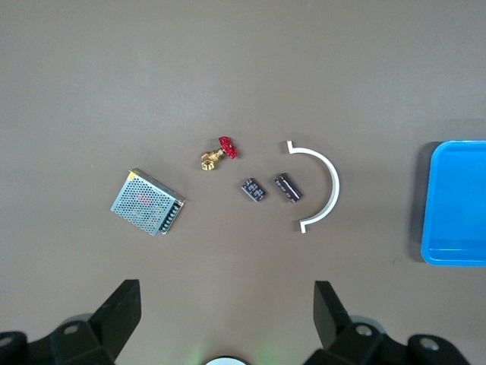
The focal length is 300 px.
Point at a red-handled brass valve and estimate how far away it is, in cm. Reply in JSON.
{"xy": [209, 157], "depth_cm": 60.4}
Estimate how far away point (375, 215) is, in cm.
64.0
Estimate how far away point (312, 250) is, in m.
0.66
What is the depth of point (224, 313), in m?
0.70
